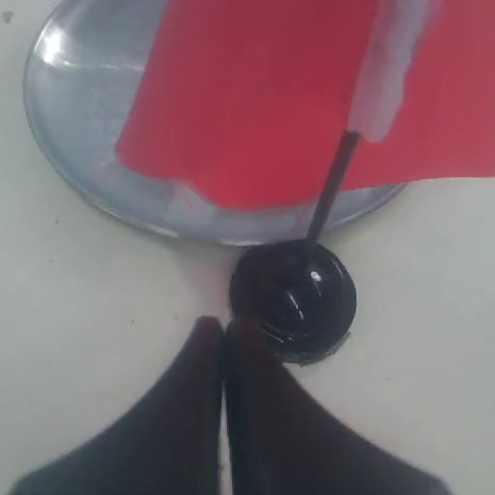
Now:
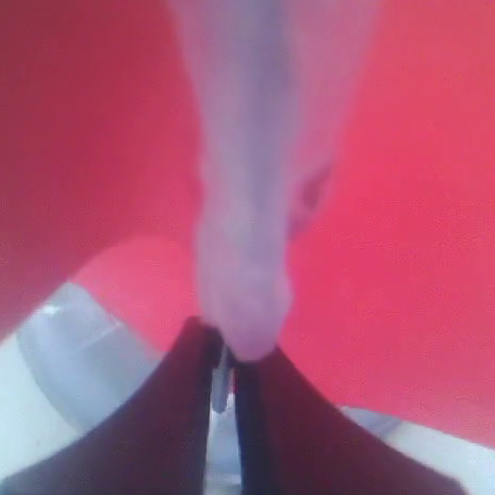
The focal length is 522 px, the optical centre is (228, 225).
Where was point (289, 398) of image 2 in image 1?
on the gripper
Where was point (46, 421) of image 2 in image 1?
[71, 219]
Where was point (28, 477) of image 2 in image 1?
on the gripper
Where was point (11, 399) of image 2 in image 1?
[35, 201]
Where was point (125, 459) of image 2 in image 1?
on the gripper
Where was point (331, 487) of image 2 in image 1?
on the gripper
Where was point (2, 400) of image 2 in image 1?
[27, 202]
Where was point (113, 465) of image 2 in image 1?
on the gripper
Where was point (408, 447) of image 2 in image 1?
[384, 249]
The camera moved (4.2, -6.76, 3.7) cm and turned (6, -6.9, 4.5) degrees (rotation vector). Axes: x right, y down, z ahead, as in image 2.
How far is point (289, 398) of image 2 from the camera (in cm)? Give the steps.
Match in image 1: it moves with the camera, so can't triangulate
Depth ~ 8.1 cm
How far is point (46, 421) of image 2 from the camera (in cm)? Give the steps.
Match in image 1: (71, 219)
Lens distortion: small
With the camera's turn undone = (71, 219) rotated by (-6, 6.9, -4.5) degrees = (139, 283)
Parallax in y = 283 - 421 = -138 px
Pixels from centre = 283 - 225 = 58 px
Depth = (focal length * move down - pixels from centre * move ahead) / parallax = (522 * (-6.76) - 58 * 3.7) / (-138) = (-3528.72 - 214.6) / (-138) = -3743.32 / (-138) = 27.1 cm
